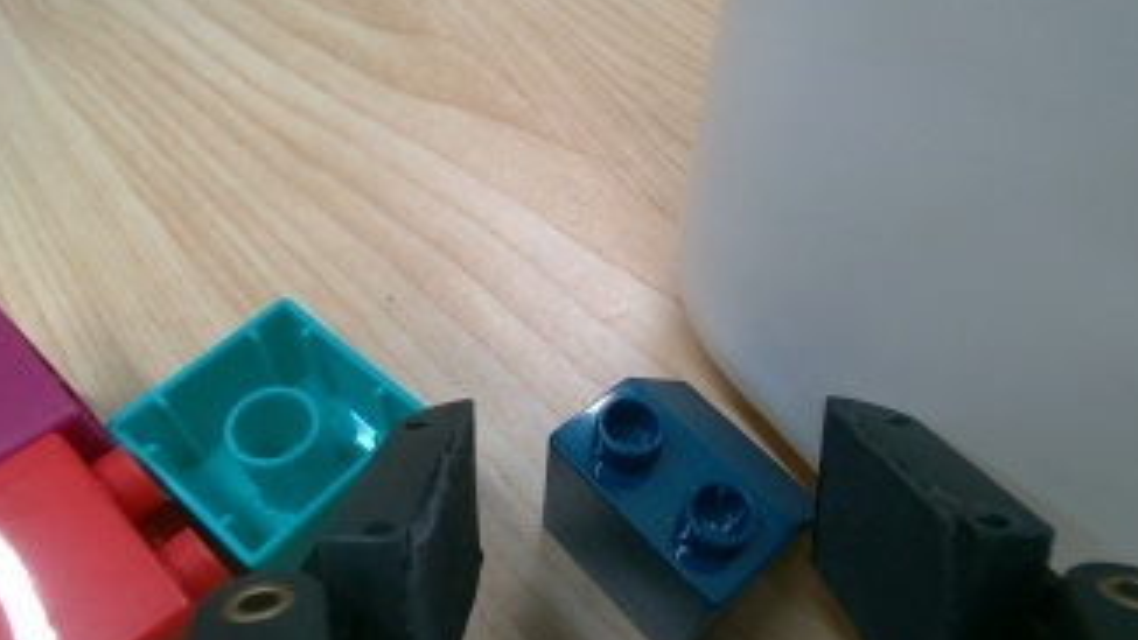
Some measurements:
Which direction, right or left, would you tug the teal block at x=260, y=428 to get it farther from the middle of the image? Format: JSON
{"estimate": "left"}

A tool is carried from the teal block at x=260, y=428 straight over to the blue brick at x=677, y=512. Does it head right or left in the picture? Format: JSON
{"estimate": "right"}

